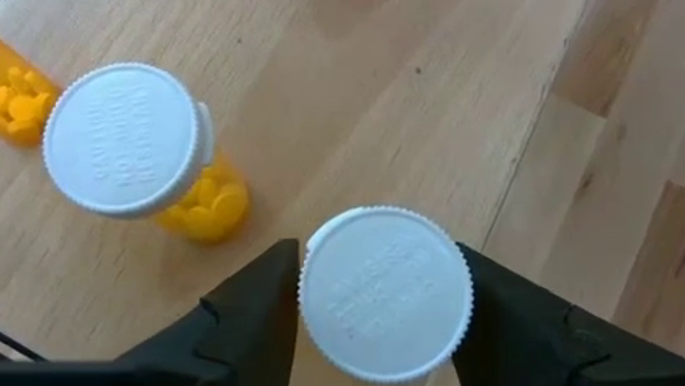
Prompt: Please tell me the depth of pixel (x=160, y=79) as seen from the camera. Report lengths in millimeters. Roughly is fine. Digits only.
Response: 84

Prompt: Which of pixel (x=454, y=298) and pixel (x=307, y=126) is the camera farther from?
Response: pixel (x=307, y=126)

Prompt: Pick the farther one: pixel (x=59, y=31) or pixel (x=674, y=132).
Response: pixel (x=674, y=132)

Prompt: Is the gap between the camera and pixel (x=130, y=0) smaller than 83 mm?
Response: no

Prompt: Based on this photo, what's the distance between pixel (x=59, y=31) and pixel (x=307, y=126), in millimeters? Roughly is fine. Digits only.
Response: 87

